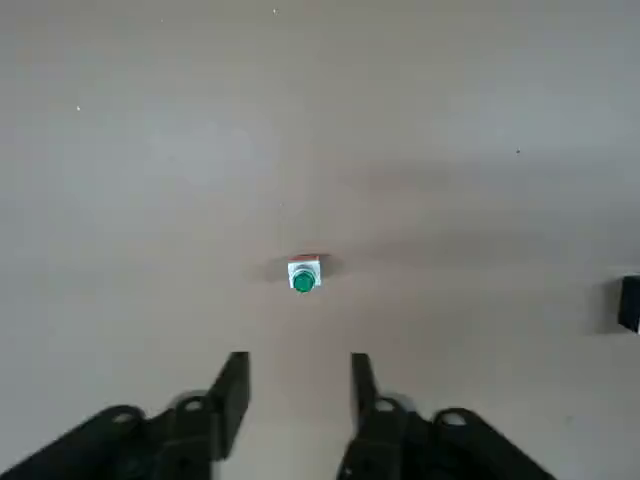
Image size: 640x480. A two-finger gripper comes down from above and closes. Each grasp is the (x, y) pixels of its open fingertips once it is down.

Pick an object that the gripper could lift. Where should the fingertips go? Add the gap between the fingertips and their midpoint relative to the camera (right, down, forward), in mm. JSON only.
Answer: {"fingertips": [[299, 300], [309, 248]], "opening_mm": 64, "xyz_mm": [-20, 34, 450]}

